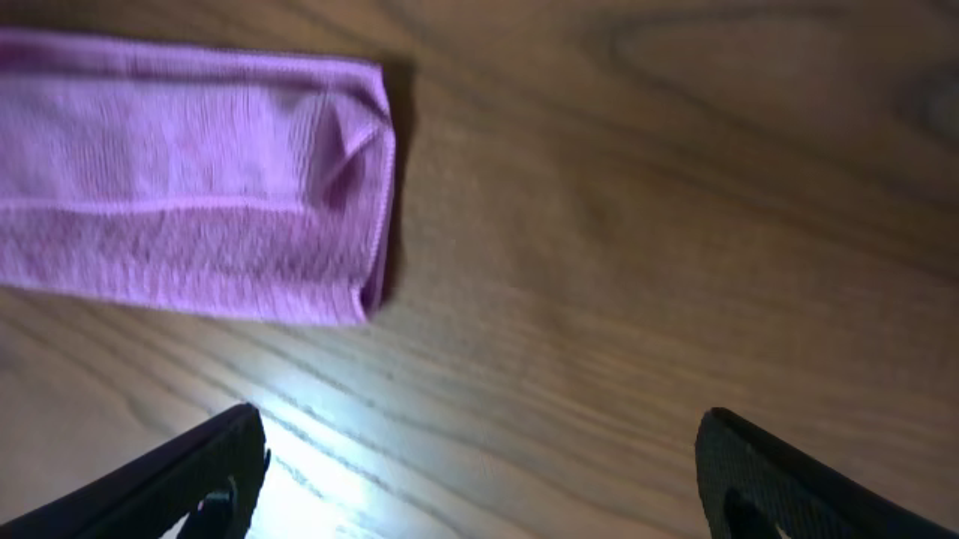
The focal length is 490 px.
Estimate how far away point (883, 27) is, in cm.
20.6
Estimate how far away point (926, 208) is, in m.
0.205
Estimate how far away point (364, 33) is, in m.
0.229
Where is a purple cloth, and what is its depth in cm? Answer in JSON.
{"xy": [198, 157], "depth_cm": 23.1}
